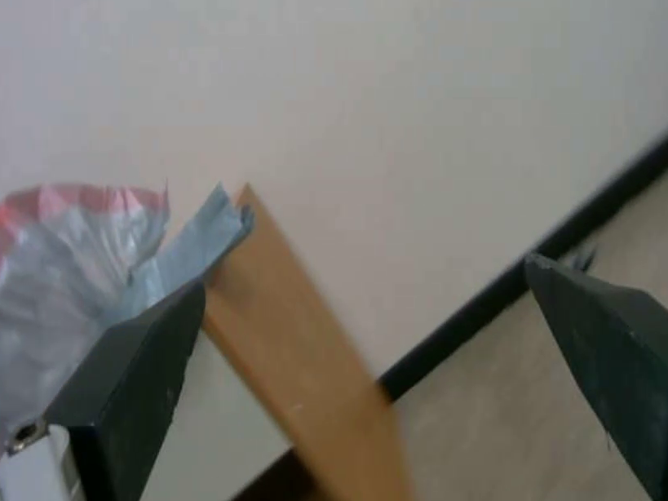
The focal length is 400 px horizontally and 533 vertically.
Depth comparison of the spot at (642, 341) and the spot at (134, 19): the farther is the spot at (134, 19).
Measured in 3D, the distance from the spot at (14, 382) to the spot at (179, 101) is 412 millimeters.
From the camera's viewpoint, the farther of the spot at (360, 448) and the spot at (14, 382) is the spot at (360, 448).
The camera sees the spot at (179, 101) at a depth of 662 millimeters.
Comparing the spot at (198, 454) and the spot at (599, 455), the more distant object is the spot at (599, 455).
The spot at (134, 19) and the spot at (198, 454) are 508 millimeters apart.
